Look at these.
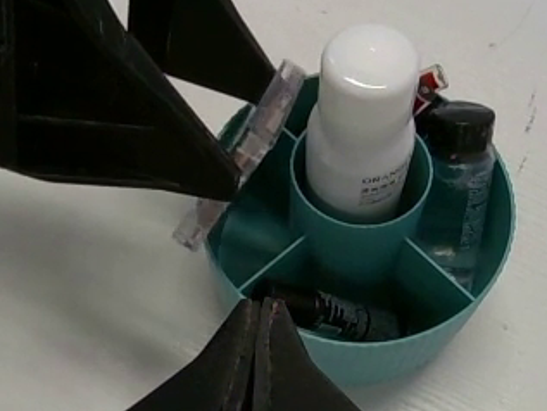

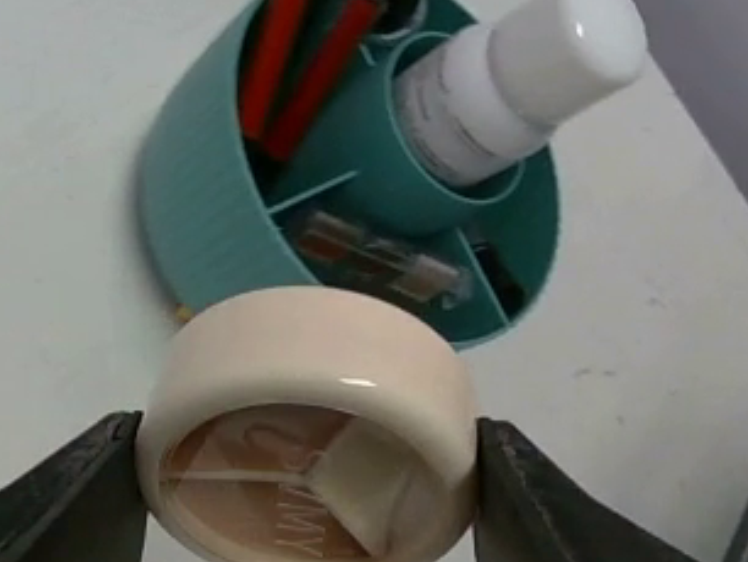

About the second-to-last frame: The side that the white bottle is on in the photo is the right.
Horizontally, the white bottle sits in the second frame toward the right.
